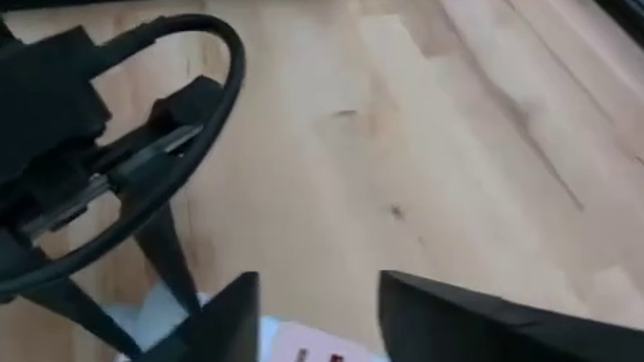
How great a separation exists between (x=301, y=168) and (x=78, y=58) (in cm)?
20.2

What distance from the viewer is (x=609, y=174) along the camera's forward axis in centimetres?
38.1

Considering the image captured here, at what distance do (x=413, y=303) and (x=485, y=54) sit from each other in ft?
1.33

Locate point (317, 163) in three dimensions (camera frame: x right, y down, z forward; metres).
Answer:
(-0.005, -0.013, 0.339)

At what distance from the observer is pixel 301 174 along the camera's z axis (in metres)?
0.33

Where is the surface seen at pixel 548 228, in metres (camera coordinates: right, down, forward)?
(0.159, 0.034, 0.339)

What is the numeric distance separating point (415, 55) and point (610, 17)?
0.772ft

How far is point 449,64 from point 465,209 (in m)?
0.16

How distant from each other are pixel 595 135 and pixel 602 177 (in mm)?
45

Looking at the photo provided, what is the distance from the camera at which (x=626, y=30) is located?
50.2 cm

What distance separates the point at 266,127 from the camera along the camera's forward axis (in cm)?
35.2

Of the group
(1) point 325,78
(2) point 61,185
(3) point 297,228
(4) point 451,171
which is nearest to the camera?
(2) point 61,185

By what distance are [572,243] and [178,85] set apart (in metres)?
0.32

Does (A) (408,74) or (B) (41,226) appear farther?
(A) (408,74)

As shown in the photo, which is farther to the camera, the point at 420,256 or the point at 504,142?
the point at 504,142

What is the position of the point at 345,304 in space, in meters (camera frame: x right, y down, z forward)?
(0.014, 0.076, 0.279)

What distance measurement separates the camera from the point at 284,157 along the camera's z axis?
0.34 metres

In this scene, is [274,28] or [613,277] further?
[274,28]

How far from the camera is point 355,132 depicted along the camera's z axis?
363mm

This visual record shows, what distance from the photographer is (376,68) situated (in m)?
0.41

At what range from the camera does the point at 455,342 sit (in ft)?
0.25

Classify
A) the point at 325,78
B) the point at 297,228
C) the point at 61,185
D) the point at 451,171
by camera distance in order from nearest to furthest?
the point at 61,185, the point at 297,228, the point at 451,171, the point at 325,78

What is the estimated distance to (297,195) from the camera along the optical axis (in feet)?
1.05
